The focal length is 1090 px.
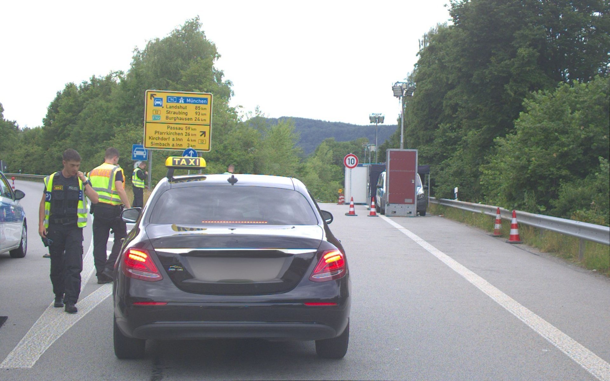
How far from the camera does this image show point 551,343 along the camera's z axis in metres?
9.93

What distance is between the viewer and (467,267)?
18150mm

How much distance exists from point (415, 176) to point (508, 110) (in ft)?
19.5

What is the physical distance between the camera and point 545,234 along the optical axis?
82.4 feet

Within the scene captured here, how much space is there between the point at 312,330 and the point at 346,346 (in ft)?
2.68

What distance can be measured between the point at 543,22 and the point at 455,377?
36.3 m

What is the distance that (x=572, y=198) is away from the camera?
81.9 ft

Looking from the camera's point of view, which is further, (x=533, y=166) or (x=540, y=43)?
(x=540, y=43)

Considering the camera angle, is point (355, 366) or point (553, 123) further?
point (553, 123)

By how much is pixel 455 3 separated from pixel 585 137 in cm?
2083

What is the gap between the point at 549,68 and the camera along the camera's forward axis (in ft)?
141

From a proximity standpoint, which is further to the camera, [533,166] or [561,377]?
[533,166]

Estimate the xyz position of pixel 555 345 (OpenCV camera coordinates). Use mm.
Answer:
(2254, 1412, 9707)

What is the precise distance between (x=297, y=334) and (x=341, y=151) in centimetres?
3671

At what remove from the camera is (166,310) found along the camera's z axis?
7573 millimetres

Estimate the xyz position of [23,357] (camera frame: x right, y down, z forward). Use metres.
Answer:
(-2.22, 1.35, 8.66)

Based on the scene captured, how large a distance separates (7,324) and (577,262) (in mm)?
12401

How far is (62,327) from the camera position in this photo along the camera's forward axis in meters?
10.5

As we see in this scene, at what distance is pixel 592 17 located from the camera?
1640 inches

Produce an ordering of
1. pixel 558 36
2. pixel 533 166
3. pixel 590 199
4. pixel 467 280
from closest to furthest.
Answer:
pixel 467 280, pixel 590 199, pixel 533 166, pixel 558 36

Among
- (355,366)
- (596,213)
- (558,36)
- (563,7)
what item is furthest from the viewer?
(558,36)

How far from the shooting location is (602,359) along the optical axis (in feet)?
29.7

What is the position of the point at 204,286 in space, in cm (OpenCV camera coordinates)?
(-69, 69, 756)
